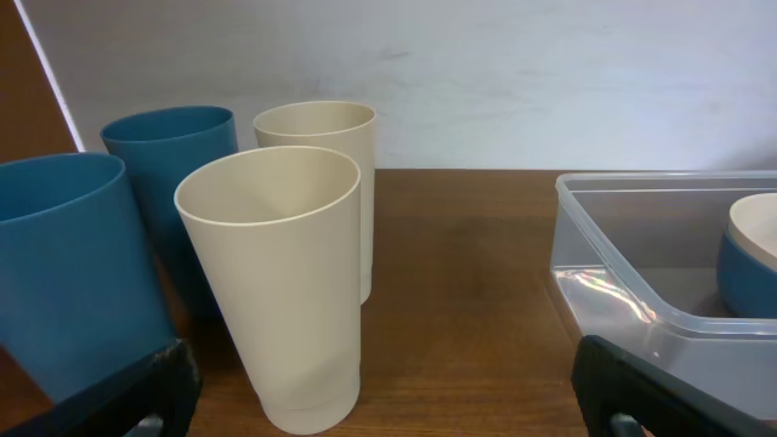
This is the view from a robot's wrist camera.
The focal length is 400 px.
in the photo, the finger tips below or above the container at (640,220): Below.
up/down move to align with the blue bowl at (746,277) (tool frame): Down 0.097 m.
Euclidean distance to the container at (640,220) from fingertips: 0.367 m.
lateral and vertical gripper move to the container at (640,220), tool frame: Right 0.238 m and down 0.092 m.
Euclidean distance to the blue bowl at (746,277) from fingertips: 0.337 m.
